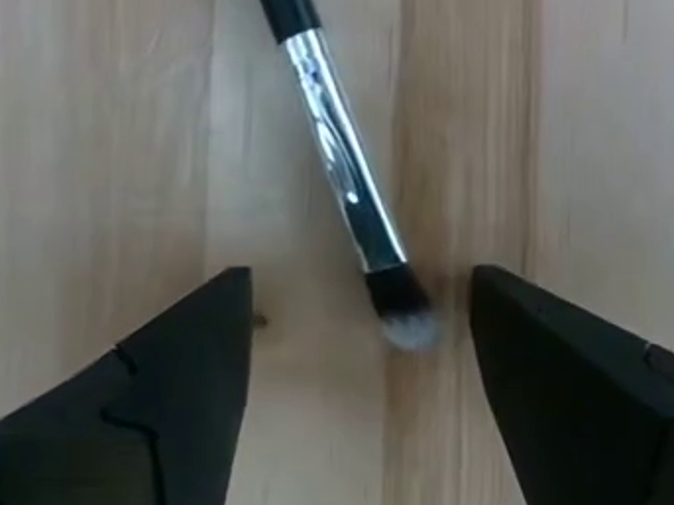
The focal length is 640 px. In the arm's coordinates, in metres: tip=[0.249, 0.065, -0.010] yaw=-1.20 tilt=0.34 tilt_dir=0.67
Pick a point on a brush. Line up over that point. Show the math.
Brush: pixel (399, 295)
Where the gripper would land: (374, 300)
Gap right in the picture ≈ 0.004 m
Gap up in the picture ≈ 0.002 m
Picture right, in the arm's axes = (cos(yaw), sin(yaw)) = (cos(-1.20), sin(-1.20)) = (0.362, -0.932)
Picture up, in the arm's axes = (-sin(yaw), cos(yaw)) = (0.932, 0.362)
Move = gap right × picture right + gap up × picture up = 0.004 × (0.362, -0.932) + 0.002 × (0.932, 0.362) = (0.003, -0.003) m
Goal = tip + move = (0.249, 0.065) + (0.003, -0.003) = (0.252, 0.062) m
Length of the move = √(0.003² + (-0.003)²) = 0.004 m
Lined up already (within 0.02 m)? 0.004 < 0.02, so yes
